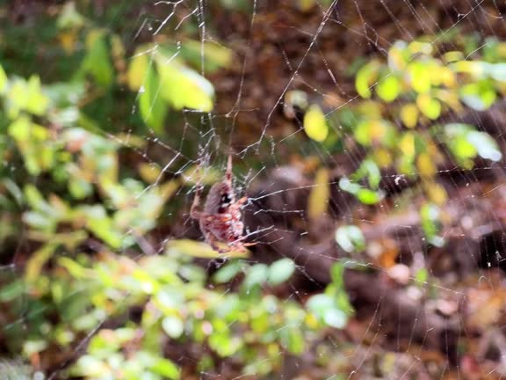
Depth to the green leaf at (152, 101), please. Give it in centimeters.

56.3

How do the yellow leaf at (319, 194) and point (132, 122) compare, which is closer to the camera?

yellow leaf at (319, 194)

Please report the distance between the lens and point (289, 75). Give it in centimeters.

86.9

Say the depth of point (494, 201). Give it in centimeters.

82.9

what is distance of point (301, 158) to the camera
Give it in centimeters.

74.5

